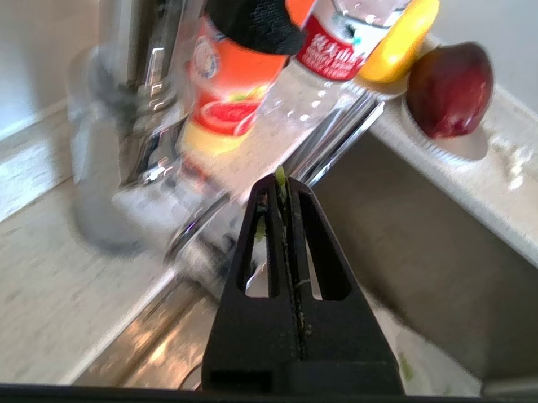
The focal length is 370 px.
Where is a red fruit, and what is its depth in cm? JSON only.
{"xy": [449, 89], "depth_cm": 35.3}
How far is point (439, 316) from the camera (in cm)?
47.6
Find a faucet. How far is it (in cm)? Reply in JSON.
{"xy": [110, 169], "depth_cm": 16.9}
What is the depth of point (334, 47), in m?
0.274
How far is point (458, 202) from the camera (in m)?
0.370
